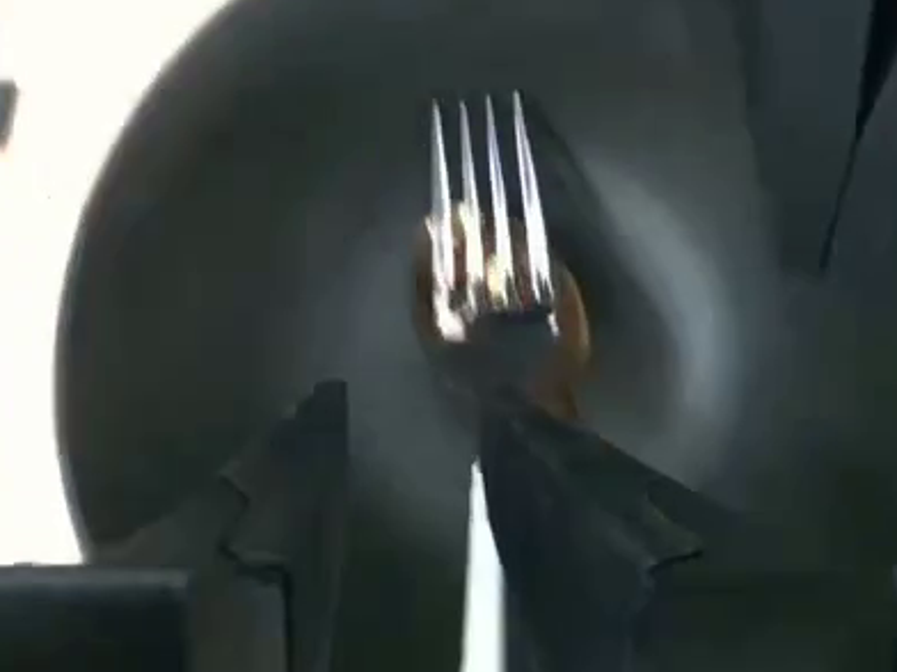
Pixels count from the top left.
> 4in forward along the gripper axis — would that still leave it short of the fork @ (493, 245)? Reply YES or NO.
NO
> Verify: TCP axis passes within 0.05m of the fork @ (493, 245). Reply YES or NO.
YES
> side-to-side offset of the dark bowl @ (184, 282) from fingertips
left: 4.5cm
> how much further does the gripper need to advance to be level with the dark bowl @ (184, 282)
4.9cm
